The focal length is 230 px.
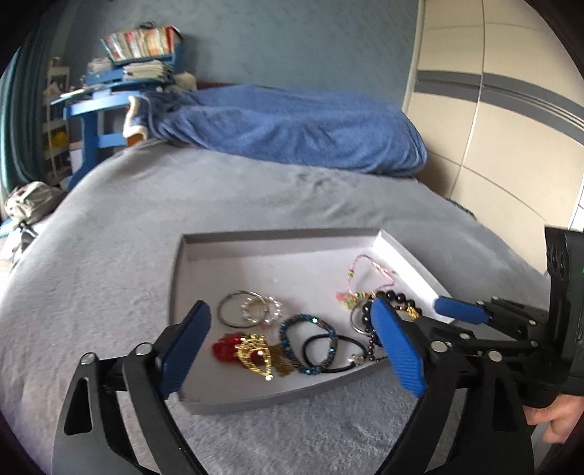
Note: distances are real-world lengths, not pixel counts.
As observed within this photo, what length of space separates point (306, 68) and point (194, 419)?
73.81 inches

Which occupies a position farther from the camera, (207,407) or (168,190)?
(168,190)

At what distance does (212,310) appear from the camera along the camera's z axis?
0.661 feet

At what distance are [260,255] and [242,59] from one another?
1.626 m

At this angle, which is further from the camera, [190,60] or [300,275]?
[190,60]

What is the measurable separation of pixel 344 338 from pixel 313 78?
177.6 cm

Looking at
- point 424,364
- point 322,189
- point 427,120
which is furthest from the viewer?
point 427,120

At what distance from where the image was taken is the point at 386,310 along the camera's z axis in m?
0.098

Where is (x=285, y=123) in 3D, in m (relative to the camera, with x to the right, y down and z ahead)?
(-0.025, -0.484, 0.832)

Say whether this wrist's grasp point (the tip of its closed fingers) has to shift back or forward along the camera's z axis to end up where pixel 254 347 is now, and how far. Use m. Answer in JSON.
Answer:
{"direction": "forward", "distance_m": 0.028}

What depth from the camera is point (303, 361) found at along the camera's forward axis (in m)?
0.173

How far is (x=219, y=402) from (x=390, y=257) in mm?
297

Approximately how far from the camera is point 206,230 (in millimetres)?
324

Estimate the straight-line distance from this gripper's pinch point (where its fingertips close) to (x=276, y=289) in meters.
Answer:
0.114

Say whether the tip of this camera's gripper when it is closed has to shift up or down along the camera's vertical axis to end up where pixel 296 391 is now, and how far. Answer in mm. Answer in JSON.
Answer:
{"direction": "down", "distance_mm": 58}

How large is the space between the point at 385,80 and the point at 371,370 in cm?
210.8

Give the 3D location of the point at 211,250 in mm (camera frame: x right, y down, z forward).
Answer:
(-96, 10, 257)

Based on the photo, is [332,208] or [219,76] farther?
[219,76]

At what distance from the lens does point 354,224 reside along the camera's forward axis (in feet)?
1.431

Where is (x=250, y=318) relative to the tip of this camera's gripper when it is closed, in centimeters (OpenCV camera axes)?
(-3.9, 3.7, 6.7)

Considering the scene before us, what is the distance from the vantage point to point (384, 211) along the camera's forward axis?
53.2 cm

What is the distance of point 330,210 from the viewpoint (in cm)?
47.0

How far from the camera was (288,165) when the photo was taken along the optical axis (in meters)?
0.805

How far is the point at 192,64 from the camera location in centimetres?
111.2

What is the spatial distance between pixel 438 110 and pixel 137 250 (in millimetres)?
1983

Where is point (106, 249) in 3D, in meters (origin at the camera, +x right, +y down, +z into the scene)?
(-0.254, 0.011, 0.229)

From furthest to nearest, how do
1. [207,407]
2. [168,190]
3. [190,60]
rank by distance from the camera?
[190,60] → [168,190] → [207,407]
